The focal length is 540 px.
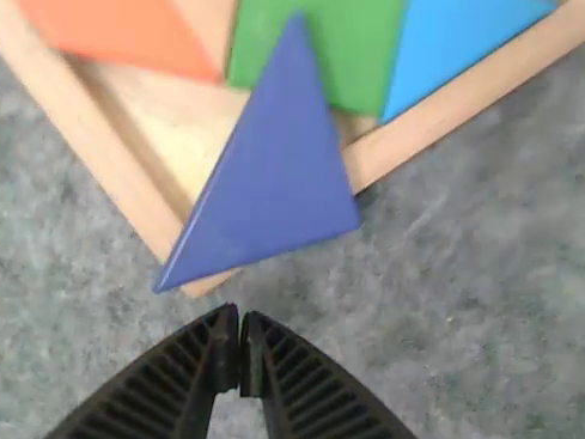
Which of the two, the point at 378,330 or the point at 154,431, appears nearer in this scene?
the point at 154,431

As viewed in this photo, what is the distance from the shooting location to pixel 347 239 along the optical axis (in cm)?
13.9

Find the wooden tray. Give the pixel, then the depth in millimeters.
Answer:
[55, 85], 117 millimeters

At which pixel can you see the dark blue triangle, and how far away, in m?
(269,181), 0.119 m

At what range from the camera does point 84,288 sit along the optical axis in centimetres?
13.2

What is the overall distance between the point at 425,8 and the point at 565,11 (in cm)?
3.3

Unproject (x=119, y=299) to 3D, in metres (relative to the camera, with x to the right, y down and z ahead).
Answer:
(-0.044, 0.020, 0.134)

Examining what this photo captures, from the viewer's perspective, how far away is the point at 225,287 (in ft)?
0.45

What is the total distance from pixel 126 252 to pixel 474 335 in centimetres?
9.4

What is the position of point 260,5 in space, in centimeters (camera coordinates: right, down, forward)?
(-0.7, -4.6, 11.8)

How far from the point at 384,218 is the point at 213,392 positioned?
0.200ft

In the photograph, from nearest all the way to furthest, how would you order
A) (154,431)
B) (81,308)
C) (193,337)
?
(154,431) → (193,337) → (81,308)

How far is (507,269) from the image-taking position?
0.15 meters

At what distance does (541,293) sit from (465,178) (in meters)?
0.04

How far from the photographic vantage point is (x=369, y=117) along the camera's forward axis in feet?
0.43

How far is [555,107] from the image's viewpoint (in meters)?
0.14

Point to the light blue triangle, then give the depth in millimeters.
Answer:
[461,24], 126 millimeters

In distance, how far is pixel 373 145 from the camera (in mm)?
128

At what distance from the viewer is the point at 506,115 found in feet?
0.46

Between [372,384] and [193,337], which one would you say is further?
[372,384]
